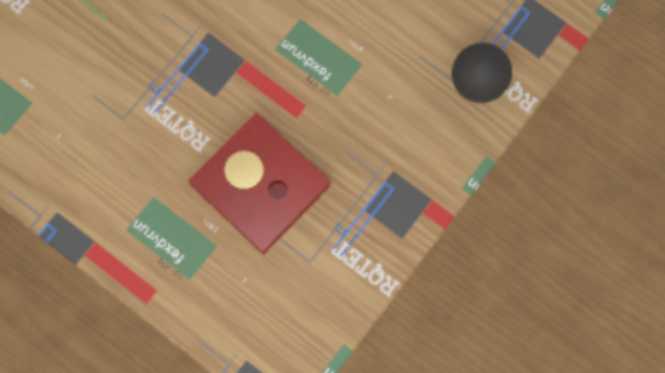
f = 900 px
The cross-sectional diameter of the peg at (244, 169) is 35 mm.
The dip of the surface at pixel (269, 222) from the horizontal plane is 0°.
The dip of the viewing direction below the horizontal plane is 78°.
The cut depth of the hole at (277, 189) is 14 mm.
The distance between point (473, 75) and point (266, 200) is 221 mm.
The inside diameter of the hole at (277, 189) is 18 mm.
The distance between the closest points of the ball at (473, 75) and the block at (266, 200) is 147 mm.
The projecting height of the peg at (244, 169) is 7 mm.
